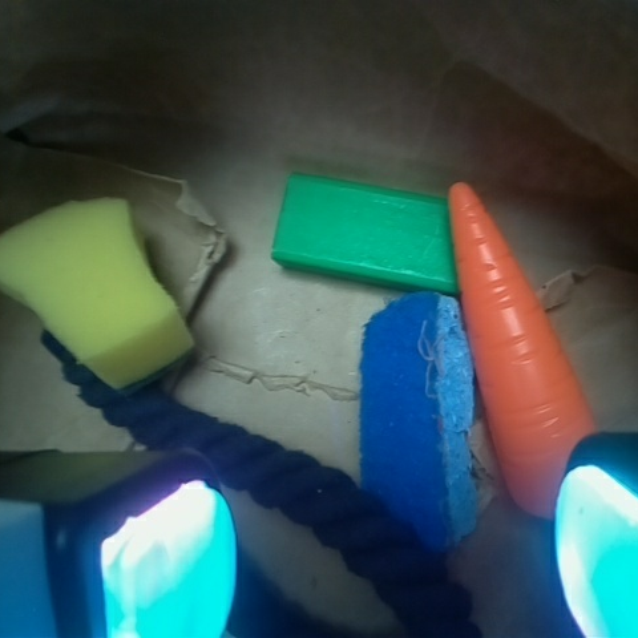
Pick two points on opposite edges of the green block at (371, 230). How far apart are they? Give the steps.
Real span ≈ 3.1 cm
Edge pixels: (363, 280), (379, 187)
Span in pixels = √((379 − 363)² + (280 − 187)²) = 94 px
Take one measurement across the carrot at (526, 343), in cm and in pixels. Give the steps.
Real span ≈ 2.3 cm
Edge pixels: (474, 359), (556, 335)
Span in pixels = √((556 − 474)² + (359 − 335)²) = 85 px
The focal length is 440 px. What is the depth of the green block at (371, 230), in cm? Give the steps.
Depth = focal length × real span / span in pixels = 440 × 3.1 / 94 = 14.5 cm
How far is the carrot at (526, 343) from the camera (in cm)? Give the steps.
Depth = focal length × real span / span in pixels = 440 × 2.3 / 85 = 11.9 cm
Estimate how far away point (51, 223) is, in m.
0.119
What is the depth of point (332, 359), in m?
0.147
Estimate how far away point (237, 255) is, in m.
0.151
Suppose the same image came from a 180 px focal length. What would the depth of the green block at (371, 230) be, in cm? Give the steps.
Depth = focal length × real span / span in pixels = 180 × 3.1 / 94 = 5.9 cm
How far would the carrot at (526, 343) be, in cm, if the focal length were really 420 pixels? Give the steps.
Depth = focal length × real span / span in pixels = 420 × 2.3 / 85 = 11.4 cm
